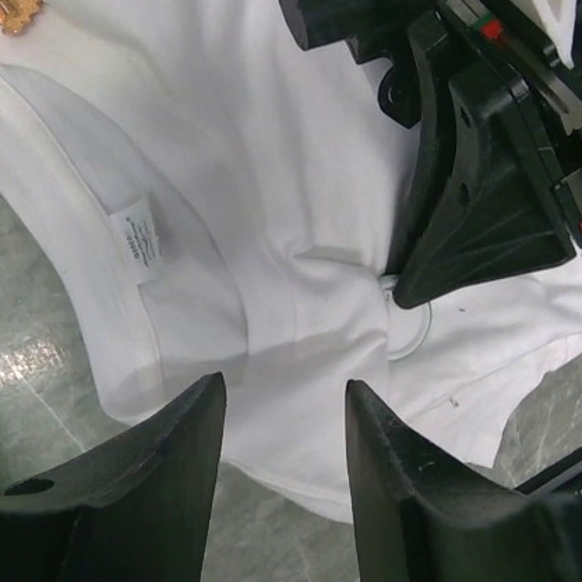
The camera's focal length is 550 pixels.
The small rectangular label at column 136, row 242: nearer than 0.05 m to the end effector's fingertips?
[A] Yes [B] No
B
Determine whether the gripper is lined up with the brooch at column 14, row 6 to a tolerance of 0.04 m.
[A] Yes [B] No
B
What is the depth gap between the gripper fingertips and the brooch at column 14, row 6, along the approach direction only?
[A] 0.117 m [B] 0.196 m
A
